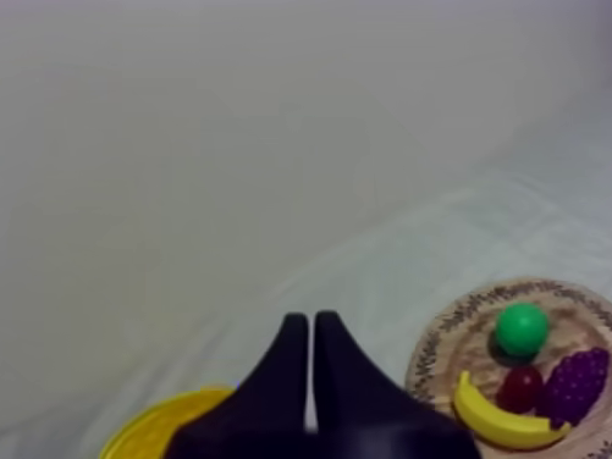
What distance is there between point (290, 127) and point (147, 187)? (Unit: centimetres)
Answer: 22.5
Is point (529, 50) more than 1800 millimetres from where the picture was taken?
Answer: no
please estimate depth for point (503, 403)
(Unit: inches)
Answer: 19.6
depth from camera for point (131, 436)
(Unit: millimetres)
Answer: 492
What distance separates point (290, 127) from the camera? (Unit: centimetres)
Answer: 68.5
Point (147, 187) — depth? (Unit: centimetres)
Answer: 60.8
